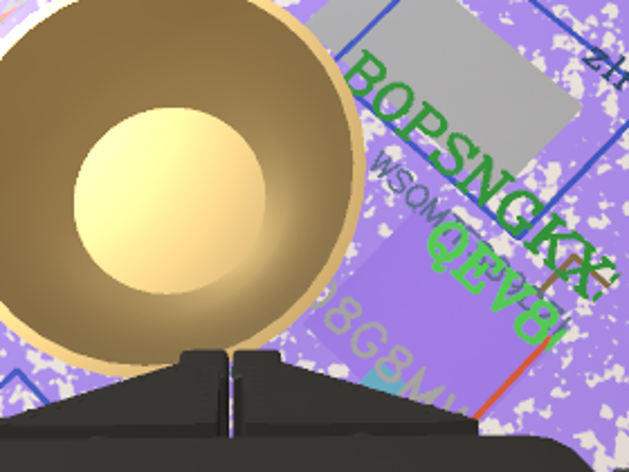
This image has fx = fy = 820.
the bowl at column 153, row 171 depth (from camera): 0.227 meters
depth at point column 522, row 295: 0.226 meters
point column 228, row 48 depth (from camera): 0.221 meters
